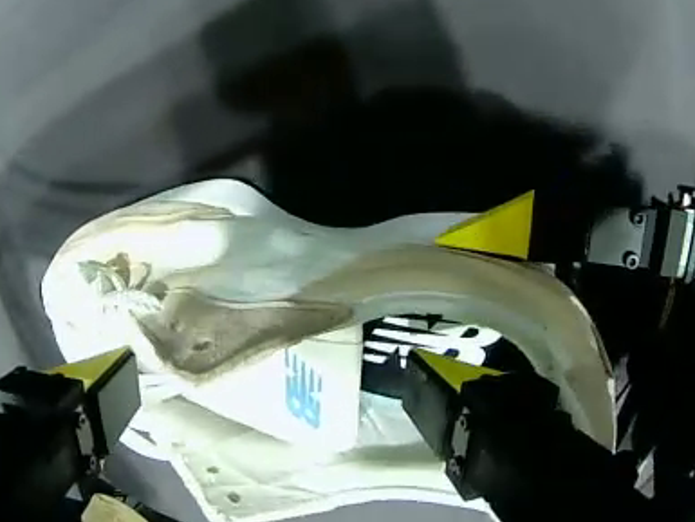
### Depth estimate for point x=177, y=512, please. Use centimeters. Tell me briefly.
About 32.7 centimeters from the camera.

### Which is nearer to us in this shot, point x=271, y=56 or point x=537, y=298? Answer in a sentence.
Pretty sure it's point x=537, y=298.

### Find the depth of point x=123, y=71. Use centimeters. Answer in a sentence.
It's 18.1 centimeters away.

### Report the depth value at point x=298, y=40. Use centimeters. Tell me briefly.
About 15.8 centimeters.

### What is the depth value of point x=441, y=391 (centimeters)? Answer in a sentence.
I'd estimate 8.8 centimeters.

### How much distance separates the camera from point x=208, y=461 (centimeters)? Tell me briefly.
Looks like 12.0 centimeters.

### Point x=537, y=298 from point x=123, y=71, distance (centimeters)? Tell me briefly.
Straight line: 24.0 centimeters.

